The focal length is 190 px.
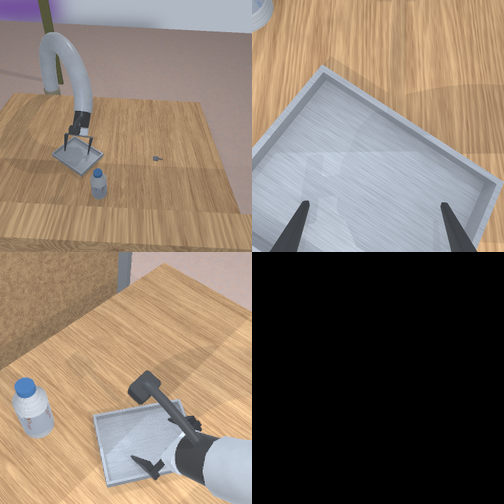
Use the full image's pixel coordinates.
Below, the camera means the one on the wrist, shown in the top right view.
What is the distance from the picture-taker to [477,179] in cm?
15.8

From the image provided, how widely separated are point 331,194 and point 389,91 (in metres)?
0.10

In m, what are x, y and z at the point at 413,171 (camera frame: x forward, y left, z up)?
(0.153, -0.029, -0.037)

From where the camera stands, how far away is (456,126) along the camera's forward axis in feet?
0.56

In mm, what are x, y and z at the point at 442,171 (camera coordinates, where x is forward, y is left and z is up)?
(156, -54, -38)

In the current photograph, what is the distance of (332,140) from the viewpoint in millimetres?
150

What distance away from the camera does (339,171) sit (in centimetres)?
14.6

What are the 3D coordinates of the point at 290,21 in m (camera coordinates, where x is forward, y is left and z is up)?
(0.172, 0.081, 0.096)

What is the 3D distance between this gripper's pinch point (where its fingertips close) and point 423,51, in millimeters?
145

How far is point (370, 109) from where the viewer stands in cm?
16.0

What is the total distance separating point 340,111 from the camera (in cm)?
15.6

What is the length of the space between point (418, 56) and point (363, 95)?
75 mm

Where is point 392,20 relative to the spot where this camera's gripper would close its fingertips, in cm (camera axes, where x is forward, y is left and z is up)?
(5.4, -1.6, 16.0)

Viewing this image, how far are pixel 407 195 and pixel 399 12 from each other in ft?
0.58

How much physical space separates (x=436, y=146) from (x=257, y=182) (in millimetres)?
138

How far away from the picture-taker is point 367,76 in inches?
6.68

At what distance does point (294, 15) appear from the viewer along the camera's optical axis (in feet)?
0.57

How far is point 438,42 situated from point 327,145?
14.7 cm

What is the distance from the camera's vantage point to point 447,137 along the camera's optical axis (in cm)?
16.6

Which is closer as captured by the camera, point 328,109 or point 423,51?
point 328,109

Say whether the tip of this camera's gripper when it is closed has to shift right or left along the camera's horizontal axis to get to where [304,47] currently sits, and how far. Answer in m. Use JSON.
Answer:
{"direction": "left", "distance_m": 0.064}

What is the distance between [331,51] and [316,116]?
0.208ft
